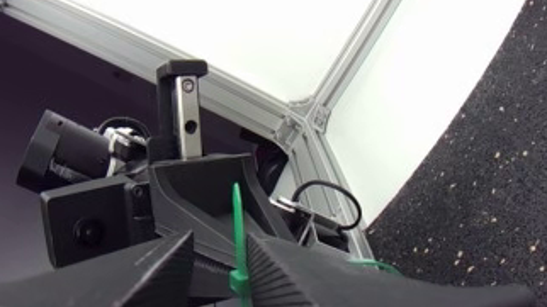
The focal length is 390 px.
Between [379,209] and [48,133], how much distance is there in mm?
429

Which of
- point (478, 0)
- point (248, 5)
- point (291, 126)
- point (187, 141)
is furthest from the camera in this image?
point (291, 126)

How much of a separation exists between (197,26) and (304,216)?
0.463m

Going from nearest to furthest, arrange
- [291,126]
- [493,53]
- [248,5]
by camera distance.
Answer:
[493,53] < [248,5] < [291,126]

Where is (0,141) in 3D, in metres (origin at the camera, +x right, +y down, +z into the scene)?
(-1.148, -0.041, 1.344)

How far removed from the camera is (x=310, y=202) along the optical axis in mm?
629

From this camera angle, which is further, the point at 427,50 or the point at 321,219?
the point at 427,50

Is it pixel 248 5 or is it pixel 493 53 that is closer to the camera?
pixel 493 53

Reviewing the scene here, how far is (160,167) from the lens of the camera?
0.520 ft

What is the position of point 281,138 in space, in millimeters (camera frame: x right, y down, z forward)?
(16, -31, 798)

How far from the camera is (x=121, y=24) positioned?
2.259 feet

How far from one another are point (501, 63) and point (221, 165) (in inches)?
14.82

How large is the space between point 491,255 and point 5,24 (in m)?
2.304

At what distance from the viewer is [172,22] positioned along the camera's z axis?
0.723m

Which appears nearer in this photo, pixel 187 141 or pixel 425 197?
pixel 187 141

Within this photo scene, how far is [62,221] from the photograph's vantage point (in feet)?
0.559

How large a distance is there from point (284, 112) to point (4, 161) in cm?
123.6

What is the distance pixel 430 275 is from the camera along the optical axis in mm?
369

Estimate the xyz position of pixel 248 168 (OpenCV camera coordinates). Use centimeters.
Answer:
(-1.1, 0.7, 17.9)

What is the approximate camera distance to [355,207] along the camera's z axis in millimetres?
545

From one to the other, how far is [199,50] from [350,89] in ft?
1.035

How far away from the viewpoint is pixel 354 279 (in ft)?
0.221

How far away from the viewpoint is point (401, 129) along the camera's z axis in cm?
54.7
